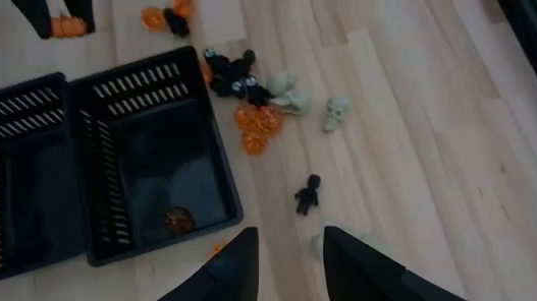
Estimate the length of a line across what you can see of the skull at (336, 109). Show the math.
Physical size ≈ 3.0 cm
Edge pixels: (333, 130), (339, 97)
Size in the image = sqrt((339 - 333)^2 + (130 - 97)^2) = 34 px
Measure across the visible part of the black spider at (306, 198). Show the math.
Physical size ≈ 3.2 cm
Edge pixels: (305, 215), (308, 177)
Size in the image = sqrt((308 - 305)^2 + (215 - 177)^2) = 38 px
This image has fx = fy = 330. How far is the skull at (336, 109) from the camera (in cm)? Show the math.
Depth = focal length * physical size / size in the image = 330 * 3.0 / 34 = 29.1 cm
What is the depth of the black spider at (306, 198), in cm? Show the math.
Depth = focal length * physical size / size in the image = 330 * 3.2 / 38 = 27.8 cm
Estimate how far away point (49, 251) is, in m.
0.284
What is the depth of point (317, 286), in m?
0.265
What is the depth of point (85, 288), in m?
0.274
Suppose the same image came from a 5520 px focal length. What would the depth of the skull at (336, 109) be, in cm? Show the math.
Depth = focal length * physical size / size in the image = 5520 * 3.0 / 34 = 487.1 cm
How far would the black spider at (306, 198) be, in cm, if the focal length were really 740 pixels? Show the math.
Depth = focal length * physical size / size in the image = 740 * 3.2 / 38 = 62.3 cm
